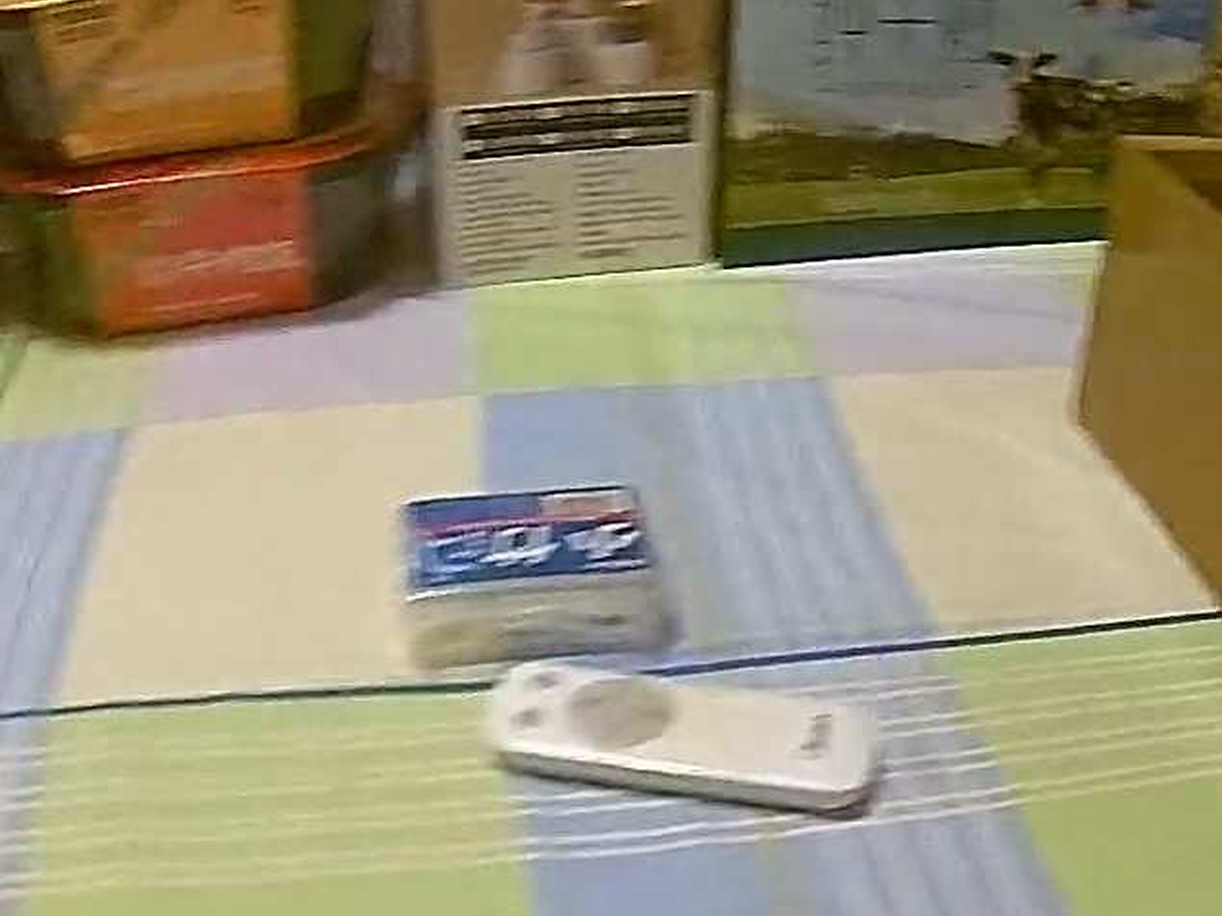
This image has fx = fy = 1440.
(1) A caption banner slides in from one edge of the photo. From which edge, bottom or top, must it come to cover the small blue packet near (x=535, y=574) before the white remote?
Solution: Top
(2) Reading the picture upward from its lower edge, which comes last, the small blue packet near (x=535, y=574) or the white remote?
Solution: The small blue packet
